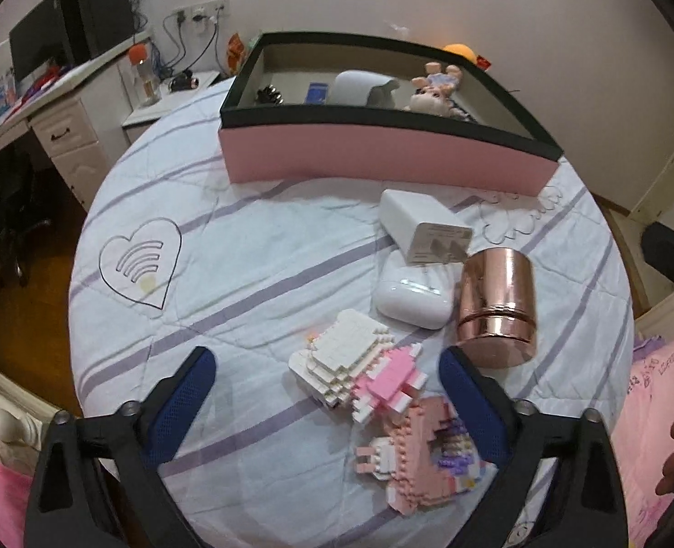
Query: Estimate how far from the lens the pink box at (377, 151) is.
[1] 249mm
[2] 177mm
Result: 2
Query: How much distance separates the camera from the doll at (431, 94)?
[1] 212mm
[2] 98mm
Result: 1
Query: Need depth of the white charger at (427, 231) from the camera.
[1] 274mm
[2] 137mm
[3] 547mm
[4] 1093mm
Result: 2
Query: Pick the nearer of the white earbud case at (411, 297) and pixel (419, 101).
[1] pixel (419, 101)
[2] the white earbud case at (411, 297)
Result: 2
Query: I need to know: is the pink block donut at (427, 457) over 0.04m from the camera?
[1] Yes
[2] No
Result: 1
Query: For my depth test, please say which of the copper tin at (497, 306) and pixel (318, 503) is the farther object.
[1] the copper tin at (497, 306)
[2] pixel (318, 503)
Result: 1
